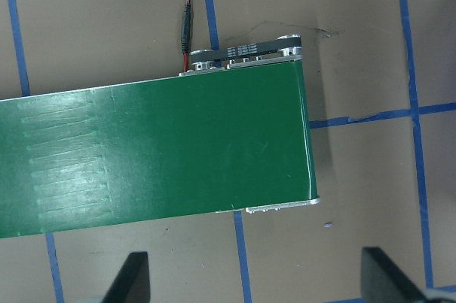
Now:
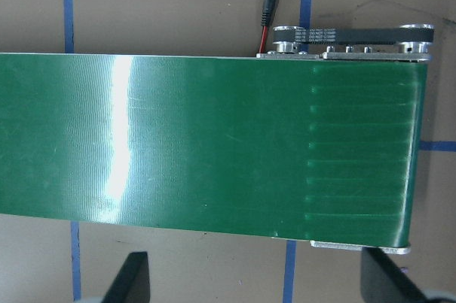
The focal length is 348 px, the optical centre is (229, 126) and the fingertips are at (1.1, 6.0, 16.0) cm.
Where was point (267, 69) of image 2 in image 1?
[188, 83]
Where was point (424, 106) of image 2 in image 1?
[307, 92]
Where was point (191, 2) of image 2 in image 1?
[124, 43]
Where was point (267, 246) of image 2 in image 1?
[219, 228]
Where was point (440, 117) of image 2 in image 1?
[328, 100]
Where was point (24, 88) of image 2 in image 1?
out of view
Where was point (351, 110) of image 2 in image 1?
[256, 103]
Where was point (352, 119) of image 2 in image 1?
[258, 109]
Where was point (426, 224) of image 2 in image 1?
[337, 185]
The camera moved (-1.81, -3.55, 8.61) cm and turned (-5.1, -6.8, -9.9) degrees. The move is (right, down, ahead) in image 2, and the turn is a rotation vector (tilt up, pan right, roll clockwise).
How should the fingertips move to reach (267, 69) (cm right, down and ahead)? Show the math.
Same point in image 1: (188, 83)
Lens distortion: small
Without the rotation = (188, 83) rotated by (5.1, 6.8, 9.9) degrees = (240, 49)
Parallax in x = 240 - 267 = -27 px
Pixels from centre = 240 - 229 = 11 px
Depth = (focal length × move right - pixels from centre × move ahead) / parallax = (348 × (-1.81) - 11 × 8.61) / (-27) = (-629.88 - 94.71) / (-27) = -724.59 / (-27) = 26.8 cm
Right of the camera = (x - centre x) × depth / focal length = (267 - 229) × 26.8 / 348 = 2.9 cm
Down from the camera = (y - centre y) × depth / focal length = (69 - 126) × 26.8 / 348 = -4.4 cm
From the fingertips = (right, down, depth) - fingertips = (2.9, -4.4, 26.8) - (1.1, 6.0, 16.0) = (1.8, -10.4, 10.8) cm
Between the fingers? no
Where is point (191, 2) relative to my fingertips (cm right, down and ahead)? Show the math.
Same point in image 1: (124, 43)
Lens distortion: small
Without the rotation = (124, 43) rotated by (5.1, 6.8, 9.9) degrees = (184, -1)
Parallax in x = 184 - 191 = -7 px, too small to triangulate
Depth ≈ 34.3 cm
Right of the camera = (x - centre x) × depth / focal length = (191 - 229) × 34.3 / 348 = -3.7 cm
Down from the camera = (y - centre y) × depth / focal length = (2 - 126) × 34.3 / 348 = -12.2 cm
From the fingertips = (right, down, depth) - fingertips = (-3.7, -12.2, 34.3) - (1.1, 6.0, 16.0) = (-4.8, -18.2, 18.3) cm
Between the fingers? no
